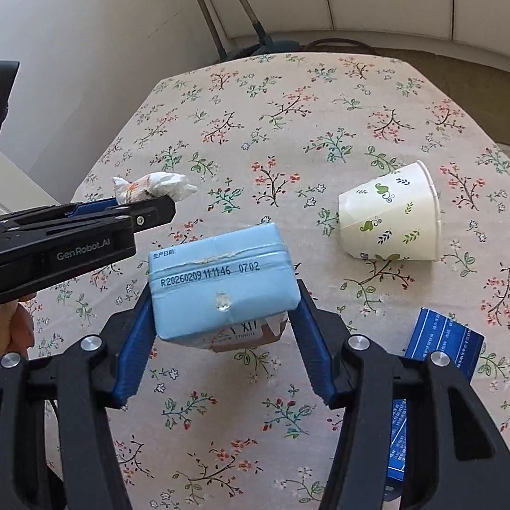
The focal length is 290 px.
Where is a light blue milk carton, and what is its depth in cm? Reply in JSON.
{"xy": [226, 282], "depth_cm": 9.9}
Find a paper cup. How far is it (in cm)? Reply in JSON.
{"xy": [390, 214], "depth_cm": 18.9}
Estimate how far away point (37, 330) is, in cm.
29.9
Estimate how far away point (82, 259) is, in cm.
10.9
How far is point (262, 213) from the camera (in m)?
0.27
